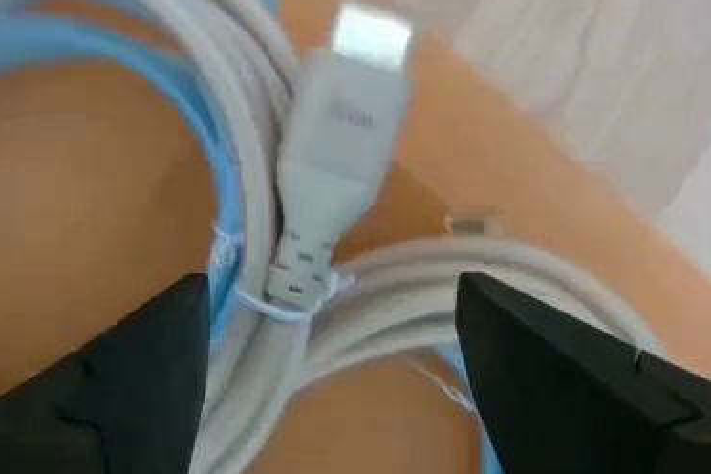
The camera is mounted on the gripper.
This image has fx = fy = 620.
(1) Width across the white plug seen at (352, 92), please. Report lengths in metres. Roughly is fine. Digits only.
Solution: 0.02
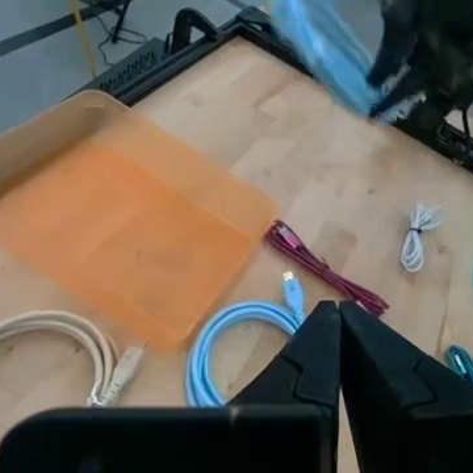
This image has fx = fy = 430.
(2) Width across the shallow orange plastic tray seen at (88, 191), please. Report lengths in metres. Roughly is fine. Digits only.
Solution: 0.26
